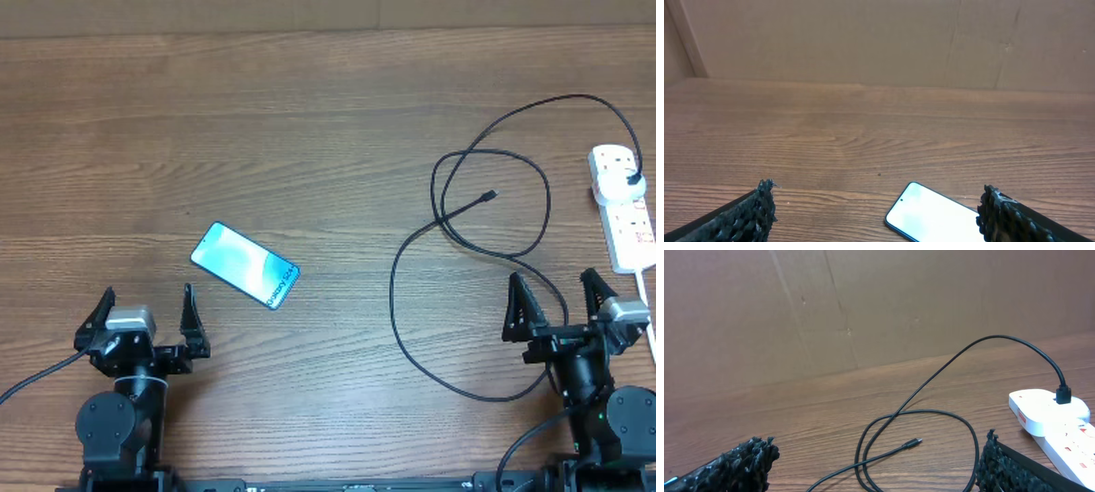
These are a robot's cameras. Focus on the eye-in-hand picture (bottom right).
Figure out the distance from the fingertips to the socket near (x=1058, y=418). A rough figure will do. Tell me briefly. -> My estimate: 0.27 m.
